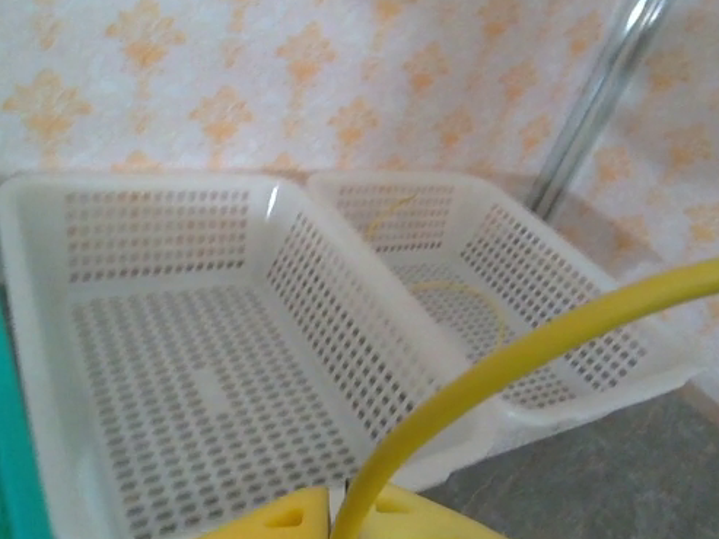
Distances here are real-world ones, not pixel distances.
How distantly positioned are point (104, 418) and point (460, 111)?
0.496 m

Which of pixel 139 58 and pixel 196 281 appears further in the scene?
pixel 196 281

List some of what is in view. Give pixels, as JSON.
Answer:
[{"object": "yellow cable", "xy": [522, 350]}]

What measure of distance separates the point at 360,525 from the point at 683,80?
76.6 cm

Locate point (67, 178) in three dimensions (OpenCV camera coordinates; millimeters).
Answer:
(-238, -74, 461)

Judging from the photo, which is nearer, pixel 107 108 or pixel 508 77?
pixel 107 108

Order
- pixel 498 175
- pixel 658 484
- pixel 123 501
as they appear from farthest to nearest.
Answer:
pixel 498 175, pixel 658 484, pixel 123 501

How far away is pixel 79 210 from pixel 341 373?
0.258 m

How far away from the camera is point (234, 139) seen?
0.537 m

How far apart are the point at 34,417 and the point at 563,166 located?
28.10 inches

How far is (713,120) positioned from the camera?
66.4 cm

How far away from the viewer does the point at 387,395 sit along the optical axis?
0.438 m

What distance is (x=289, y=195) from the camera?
554 mm

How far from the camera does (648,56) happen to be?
716 millimetres

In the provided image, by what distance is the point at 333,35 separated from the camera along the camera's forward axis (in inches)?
20.81

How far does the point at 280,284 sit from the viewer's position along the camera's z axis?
557 millimetres

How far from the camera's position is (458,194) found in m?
0.713

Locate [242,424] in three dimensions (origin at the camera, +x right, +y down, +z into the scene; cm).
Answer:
(-9.0, 11.9, 43.2)
